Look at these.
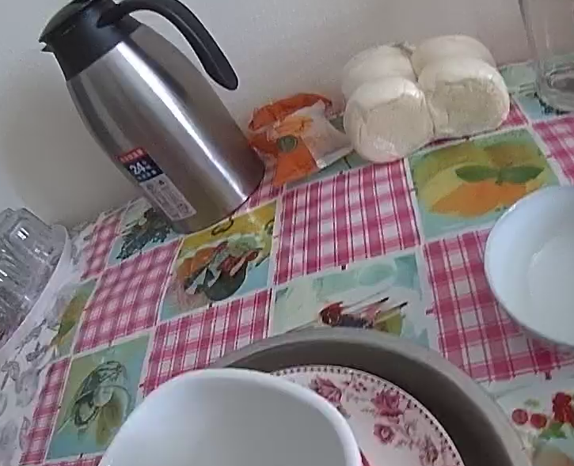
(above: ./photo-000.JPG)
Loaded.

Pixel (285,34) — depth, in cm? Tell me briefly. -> Roughly 55.0 centimetres from the viewpoint.
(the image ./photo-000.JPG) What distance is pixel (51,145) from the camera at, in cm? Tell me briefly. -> Somewhere near 65.8 centimetres.
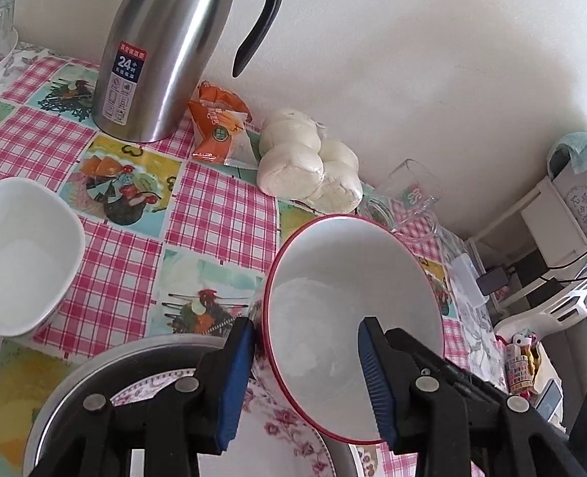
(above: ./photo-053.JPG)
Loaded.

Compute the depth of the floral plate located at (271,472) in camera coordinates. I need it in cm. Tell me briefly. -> About 18.7 centimetres from the camera.
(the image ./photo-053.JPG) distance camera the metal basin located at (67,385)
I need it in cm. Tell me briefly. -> 12.7 centimetres or so.
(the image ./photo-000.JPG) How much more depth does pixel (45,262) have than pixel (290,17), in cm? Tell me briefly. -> Around 10.8 centimetres deeper.
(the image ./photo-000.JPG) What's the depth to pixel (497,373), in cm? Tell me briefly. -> Maybe 25.5 centimetres.
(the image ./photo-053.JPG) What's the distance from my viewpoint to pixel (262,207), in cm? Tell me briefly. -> I'd say 38.4 centimetres.
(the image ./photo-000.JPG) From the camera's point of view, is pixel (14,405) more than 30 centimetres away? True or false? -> True.
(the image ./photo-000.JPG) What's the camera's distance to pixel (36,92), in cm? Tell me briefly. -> The depth is 60.2 centimetres.
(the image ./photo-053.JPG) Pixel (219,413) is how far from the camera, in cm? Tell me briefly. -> Somewhere near 7.1 centimetres.
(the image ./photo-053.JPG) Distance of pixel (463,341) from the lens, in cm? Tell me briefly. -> 47.5 centimetres or so.
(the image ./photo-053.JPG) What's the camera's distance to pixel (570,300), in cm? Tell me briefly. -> About 56.4 centimetres.
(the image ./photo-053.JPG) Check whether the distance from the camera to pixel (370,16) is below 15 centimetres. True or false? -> False.
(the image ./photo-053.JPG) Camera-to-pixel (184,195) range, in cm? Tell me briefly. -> Around 33.2 centimetres.
